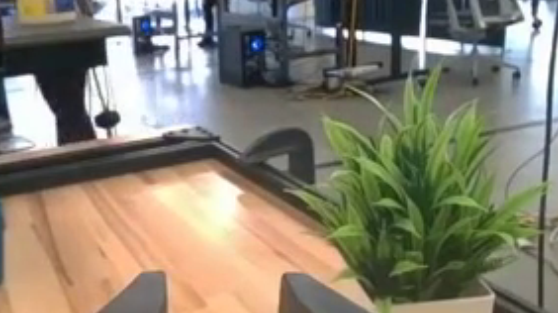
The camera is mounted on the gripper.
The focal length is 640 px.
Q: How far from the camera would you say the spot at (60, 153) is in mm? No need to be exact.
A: Close to 811 millimetres.
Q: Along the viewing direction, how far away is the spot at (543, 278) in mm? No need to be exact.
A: Looks like 2306 millimetres.
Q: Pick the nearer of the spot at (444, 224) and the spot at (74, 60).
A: I'd say the spot at (444, 224).
